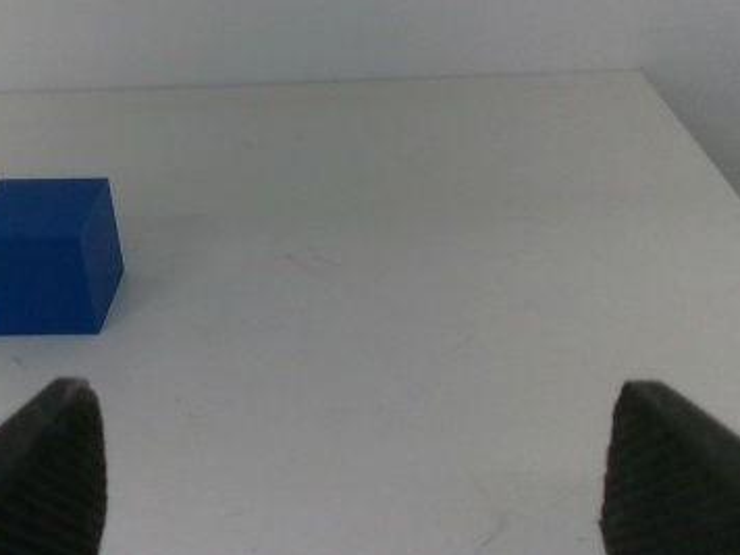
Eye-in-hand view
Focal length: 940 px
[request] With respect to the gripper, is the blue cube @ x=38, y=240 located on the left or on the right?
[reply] left
